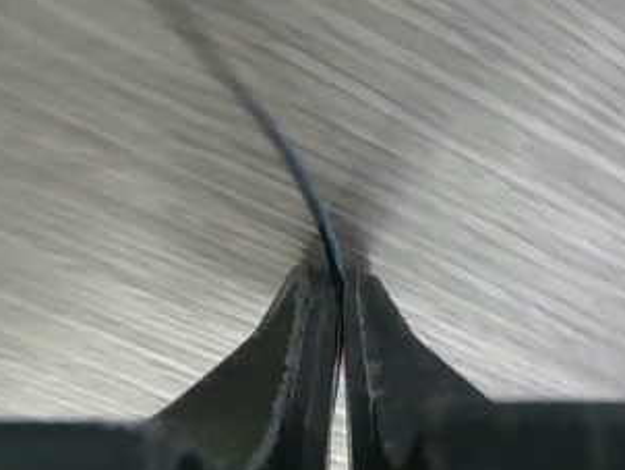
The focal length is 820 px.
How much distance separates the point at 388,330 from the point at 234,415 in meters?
0.033

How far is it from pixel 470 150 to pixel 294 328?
52mm

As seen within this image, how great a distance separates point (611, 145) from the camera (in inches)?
5.65

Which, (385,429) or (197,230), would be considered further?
(197,230)

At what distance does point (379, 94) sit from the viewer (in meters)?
0.136

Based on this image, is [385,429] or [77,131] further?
[77,131]

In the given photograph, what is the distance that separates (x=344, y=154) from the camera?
0.464ft

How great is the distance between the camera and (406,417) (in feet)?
0.265

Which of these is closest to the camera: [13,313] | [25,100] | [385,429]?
[385,429]

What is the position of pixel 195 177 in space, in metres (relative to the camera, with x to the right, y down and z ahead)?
(-0.020, -0.010, 0.142)

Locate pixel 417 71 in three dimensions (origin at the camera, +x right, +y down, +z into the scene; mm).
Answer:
(18, -28, 135)

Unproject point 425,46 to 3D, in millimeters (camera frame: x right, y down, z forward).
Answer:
(19, -31, 133)

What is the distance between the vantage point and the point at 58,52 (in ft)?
0.427

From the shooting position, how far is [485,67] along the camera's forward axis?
0.135 m

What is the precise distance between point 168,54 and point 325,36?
26 millimetres

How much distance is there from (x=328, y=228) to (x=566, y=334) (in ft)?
0.181

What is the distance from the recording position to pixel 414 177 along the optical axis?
0.144 meters

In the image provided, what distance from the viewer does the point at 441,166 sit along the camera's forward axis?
0.471ft

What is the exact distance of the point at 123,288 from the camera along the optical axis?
15.3 centimetres

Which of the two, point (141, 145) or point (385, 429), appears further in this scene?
point (141, 145)

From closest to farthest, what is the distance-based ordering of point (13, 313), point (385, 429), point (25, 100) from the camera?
point (385, 429) < point (25, 100) < point (13, 313)

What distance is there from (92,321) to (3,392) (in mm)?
25

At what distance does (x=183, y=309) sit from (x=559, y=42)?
0.274 feet
